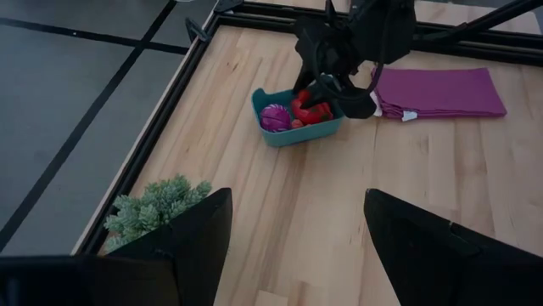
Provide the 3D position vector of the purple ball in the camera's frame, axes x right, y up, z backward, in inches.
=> (0.1, 2.5, -18.3)
